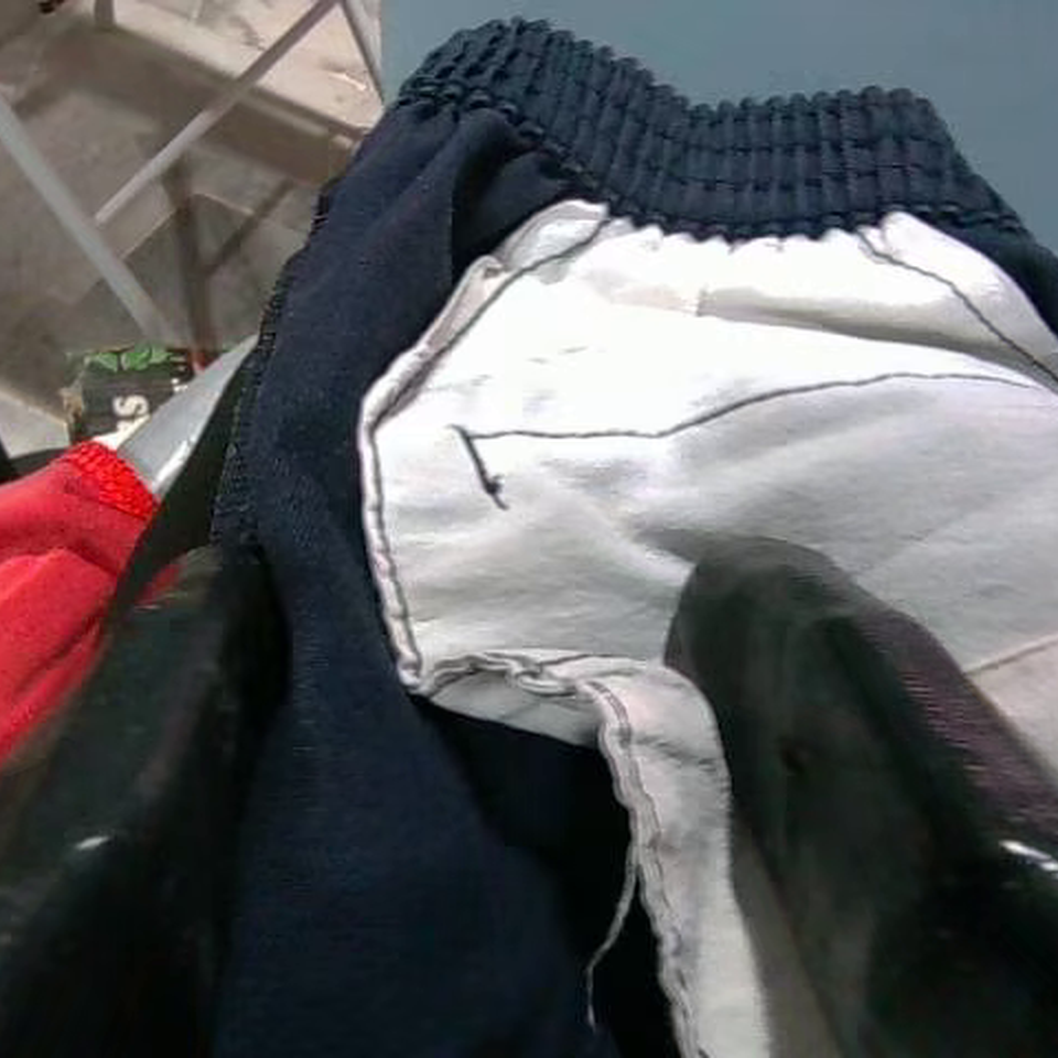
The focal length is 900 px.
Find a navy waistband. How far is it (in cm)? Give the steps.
Location: (754, 166)
Opposite edges: (401, 88), (1001, 201)
Span in the image = √((1001 − 401)² + (201 − 88)²) = 611 px
Real span ≈ 8.7 cm
Depth = focal length × real span / span in the image = 900 × 8.7 / 611 = 12.8 cm
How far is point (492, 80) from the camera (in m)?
0.13
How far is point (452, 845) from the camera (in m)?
0.08
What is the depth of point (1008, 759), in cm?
6.1
